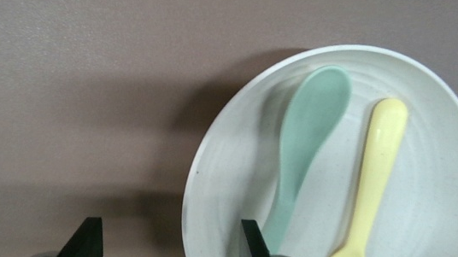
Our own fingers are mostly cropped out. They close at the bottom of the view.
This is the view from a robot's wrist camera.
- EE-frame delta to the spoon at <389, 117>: 14.1 centimetres right, then 5.9 centimetres up, then 5.9 centimetres forward
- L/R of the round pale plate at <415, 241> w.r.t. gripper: Right
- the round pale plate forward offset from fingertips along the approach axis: 7.3 centimetres
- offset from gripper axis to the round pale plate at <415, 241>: 17.4 centimetres right, then 3.2 centimetres down
